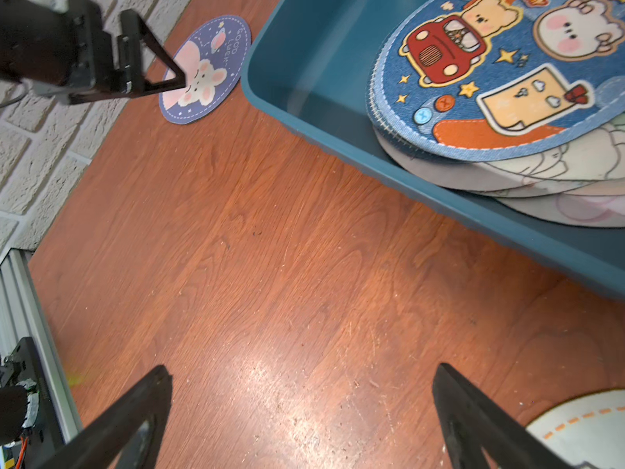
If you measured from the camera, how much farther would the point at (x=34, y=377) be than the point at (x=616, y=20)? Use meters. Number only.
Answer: 0.179
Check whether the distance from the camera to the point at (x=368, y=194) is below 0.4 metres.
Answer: Yes
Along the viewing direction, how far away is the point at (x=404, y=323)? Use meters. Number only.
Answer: 0.202
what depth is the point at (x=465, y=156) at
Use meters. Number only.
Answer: 0.193
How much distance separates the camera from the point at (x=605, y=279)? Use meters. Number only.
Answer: 0.117
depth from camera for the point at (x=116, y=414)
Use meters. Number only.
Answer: 0.063
